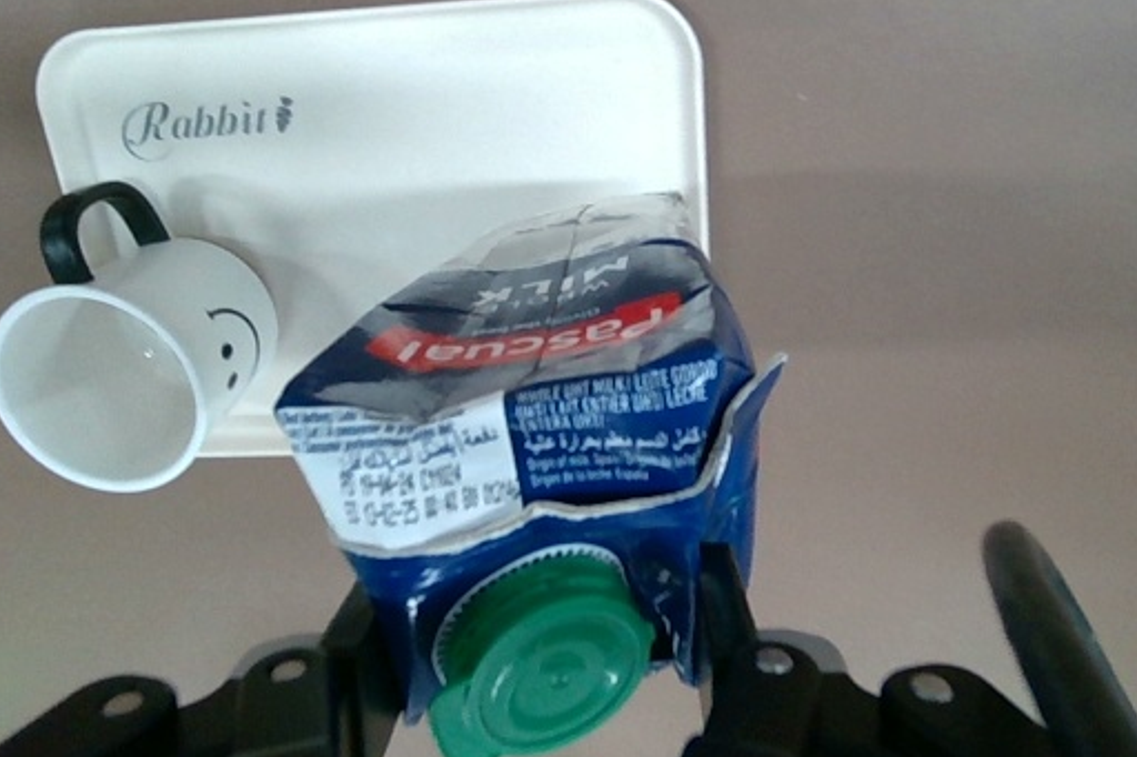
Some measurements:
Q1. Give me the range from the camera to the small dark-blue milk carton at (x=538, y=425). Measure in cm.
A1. 12.3 centimetres or so.

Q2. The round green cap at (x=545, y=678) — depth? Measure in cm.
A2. Roughly 12.8 centimetres.

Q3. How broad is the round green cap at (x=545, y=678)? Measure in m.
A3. Around 0.035 metres across.

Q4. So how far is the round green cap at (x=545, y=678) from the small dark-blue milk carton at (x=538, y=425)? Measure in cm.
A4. Around 3.9 centimetres.

